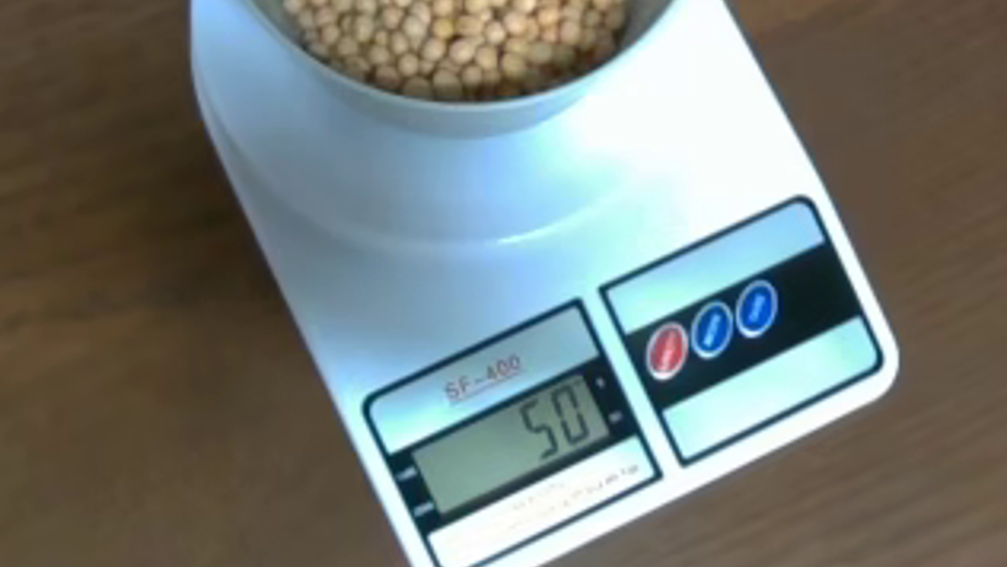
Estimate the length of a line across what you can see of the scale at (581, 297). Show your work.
Real size ≈ 15.0 cm
Opposite edges: (284, 293), (757, 70)
Size in pixels = √((757 − 284)² + (293 − 70)²) = 523 px
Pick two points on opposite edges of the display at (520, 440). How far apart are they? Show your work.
Real size ≈ 5.0 cm
Opposite edges: (428, 483), (593, 406)
Size in pixels = √((593 − 428)² + (483 − 406)²) = 182 px
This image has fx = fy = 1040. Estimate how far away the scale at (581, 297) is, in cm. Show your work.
Depth = focal length × real size ÷ size in pixels = 1040 × 15.0 ÷ 523 = 29.8 cm
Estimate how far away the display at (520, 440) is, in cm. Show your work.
Depth = focal length × real size ÷ size in pixels = 1040 × 5.0 ÷ 182 = 28.6 cm
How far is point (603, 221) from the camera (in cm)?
29.1
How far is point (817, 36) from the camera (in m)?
0.33
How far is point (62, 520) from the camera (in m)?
0.29
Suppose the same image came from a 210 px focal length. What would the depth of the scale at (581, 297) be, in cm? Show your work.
Depth = focal length × real size ÷ size in pixels = 210 × 15.0 ÷ 523 = 6.0 cm
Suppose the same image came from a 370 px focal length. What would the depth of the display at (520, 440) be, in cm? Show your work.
Depth = focal length × real size ÷ size in pixels = 370 × 5.0 ÷ 182 = 10.2 cm
